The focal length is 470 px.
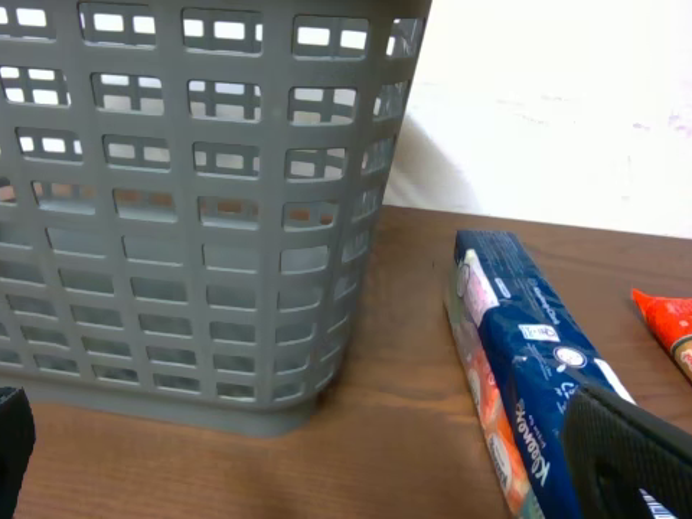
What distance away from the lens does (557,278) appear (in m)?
0.51

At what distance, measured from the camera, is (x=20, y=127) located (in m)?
0.17

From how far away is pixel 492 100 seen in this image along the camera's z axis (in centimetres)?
55.8

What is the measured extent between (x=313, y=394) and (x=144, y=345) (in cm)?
10.2

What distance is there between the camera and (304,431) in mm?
304

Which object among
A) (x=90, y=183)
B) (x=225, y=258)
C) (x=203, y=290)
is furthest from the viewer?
(x=225, y=258)

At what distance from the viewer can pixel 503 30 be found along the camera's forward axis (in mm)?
519

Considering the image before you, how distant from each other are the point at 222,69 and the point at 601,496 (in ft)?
0.50

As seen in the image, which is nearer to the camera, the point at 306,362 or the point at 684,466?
the point at 684,466

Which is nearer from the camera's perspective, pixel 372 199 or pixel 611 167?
pixel 372 199

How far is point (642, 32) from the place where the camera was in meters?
0.51

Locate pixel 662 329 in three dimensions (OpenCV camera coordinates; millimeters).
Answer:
(267, 59, 418)

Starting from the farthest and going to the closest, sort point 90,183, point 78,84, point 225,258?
1. point 225,258
2. point 90,183
3. point 78,84

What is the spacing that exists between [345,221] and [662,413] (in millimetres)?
300

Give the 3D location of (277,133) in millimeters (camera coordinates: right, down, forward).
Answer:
(-25, -45, 167)

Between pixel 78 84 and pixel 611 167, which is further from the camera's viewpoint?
pixel 611 167

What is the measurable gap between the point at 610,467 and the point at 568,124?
1.837 ft

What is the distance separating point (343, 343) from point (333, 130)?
0.472 ft

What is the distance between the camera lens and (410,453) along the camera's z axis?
30.0 cm

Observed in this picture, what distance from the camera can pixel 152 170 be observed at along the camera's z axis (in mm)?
177

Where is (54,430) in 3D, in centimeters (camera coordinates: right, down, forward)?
(-18.6, 10.9, 28.1)

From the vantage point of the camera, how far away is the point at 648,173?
23.16 inches

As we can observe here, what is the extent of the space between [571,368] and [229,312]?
0.19 m
